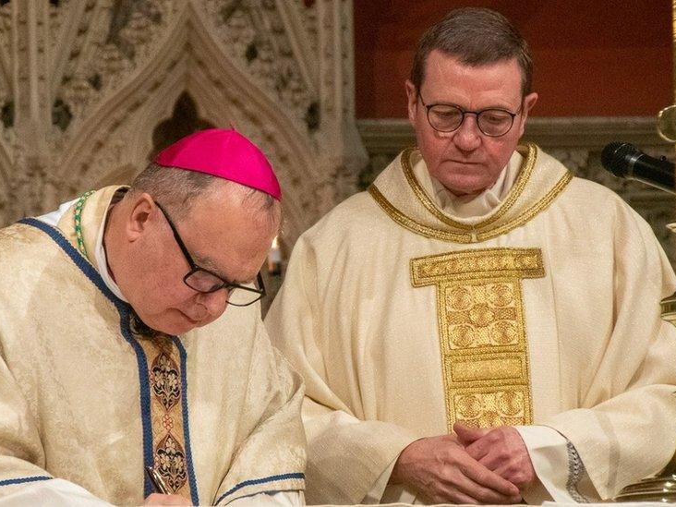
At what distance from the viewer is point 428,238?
375 inches

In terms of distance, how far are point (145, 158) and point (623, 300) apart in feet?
11.6

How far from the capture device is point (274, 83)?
1230cm

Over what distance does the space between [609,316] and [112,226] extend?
6.85 ft

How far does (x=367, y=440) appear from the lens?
8.70m

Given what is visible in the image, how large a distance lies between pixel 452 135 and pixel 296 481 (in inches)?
61.7

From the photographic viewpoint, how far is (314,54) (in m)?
12.3

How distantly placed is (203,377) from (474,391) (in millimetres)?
1394

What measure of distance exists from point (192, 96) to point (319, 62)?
526mm

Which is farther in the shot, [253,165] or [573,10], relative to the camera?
[573,10]

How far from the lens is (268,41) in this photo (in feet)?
40.6

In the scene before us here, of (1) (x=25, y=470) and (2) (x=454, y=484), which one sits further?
(2) (x=454, y=484)

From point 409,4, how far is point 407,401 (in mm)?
4150

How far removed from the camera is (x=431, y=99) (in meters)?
9.03

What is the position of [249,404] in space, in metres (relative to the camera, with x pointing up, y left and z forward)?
(-0.39, 0.23, 8.08)

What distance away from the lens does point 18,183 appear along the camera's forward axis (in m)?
11.9

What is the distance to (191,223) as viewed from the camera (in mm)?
7176

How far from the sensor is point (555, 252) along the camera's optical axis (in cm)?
945

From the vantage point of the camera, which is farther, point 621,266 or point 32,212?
point 32,212

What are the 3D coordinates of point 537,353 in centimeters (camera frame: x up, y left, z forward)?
(-29, -58, 916)

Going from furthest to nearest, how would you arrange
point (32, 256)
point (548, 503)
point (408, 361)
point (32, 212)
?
point (32, 212), point (408, 361), point (32, 256), point (548, 503)

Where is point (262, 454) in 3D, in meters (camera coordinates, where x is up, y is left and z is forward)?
(-0.50, 0.19, 7.78)

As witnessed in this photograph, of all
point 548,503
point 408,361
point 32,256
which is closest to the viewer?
point 548,503
